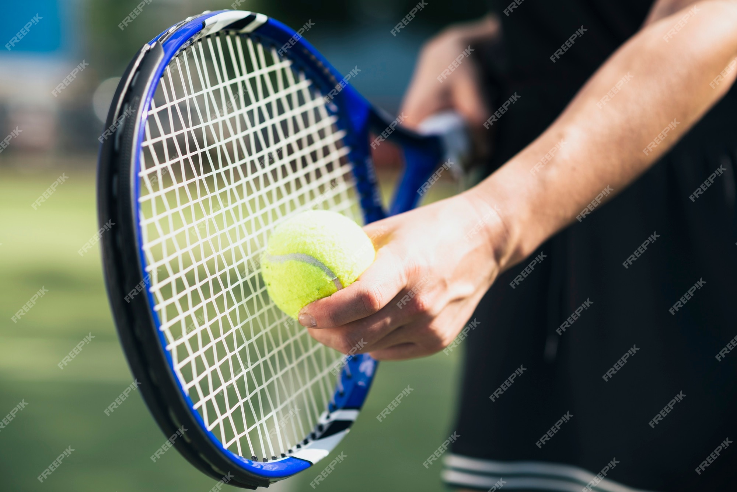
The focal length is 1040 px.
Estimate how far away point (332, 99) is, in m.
0.745
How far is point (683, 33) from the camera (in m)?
0.595
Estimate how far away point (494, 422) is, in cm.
80.9
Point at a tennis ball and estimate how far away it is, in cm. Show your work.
Pixel: (314, 259)
Edges: (266, 287), (362, 229)
Size in pixels = sqrt((362 - 266)^2 + (287 - 229)^2) = 112 px
Physical size: about 6.3 cm
Distance = focal length * physical size / size in pixels = 1040 * 6.3 / 112 = 58.5 cm
